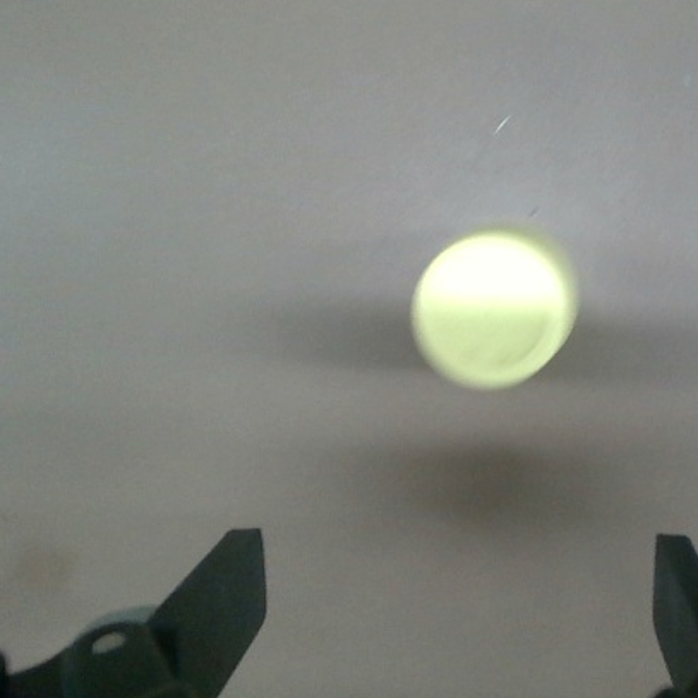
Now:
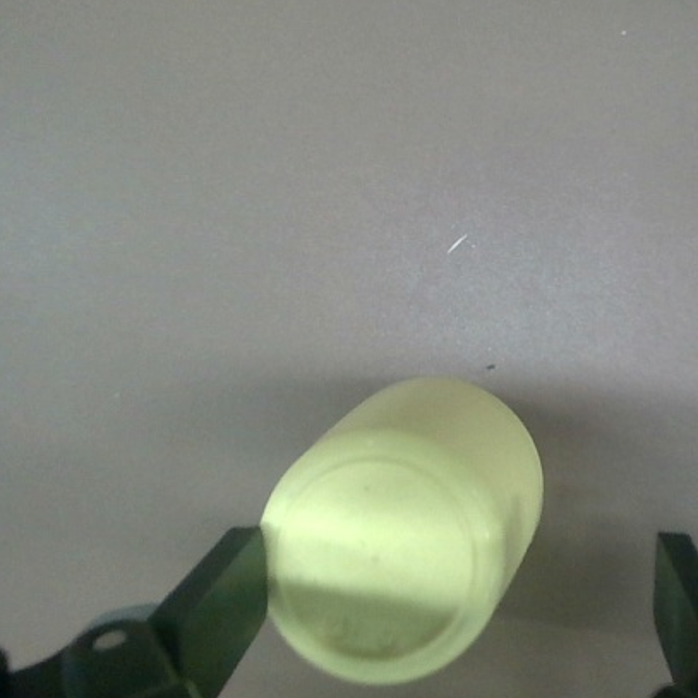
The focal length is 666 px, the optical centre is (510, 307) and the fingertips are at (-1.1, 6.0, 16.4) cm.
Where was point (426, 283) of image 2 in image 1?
[482, 156]
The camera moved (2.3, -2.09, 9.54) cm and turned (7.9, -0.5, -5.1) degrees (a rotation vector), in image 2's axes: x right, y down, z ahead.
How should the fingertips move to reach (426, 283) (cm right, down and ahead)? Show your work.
In image 1: (482, 156)
Lens distortion: small
Corrected for the turn = (482, 156) rotated by (-7.9, 0.5, 5.1) degrees = (498, 249)
Parallax in x = 498 - 426 = 72 px
Pixels from centre = 498 - 510 = -12 px
Depth = (focal length · move right - pixels from centre · move ahead) / parallax = (666 · 2.3 - (-12) · 9.54) / 72 = (1531.8 - (-114.48)) / 72 = 1646.28 / 72 = 22.9 cm
Right of the camera = (x - centre x) · depth / focal length = (426 - 510) · 22.9 / 666 = -2.9 cm
Down from the camera = (y - centre y) · depth / focal length = (283 - 307) · 22.9 / 666 = -0.8 cm
From the fingertips = (right, down, depth) - fingertips = (-2.9, -0.8, 22.9) - (-1.1, 6.0, 16.4) = (-1.8, -6.8, 6.5) cm
Between the fingers? no
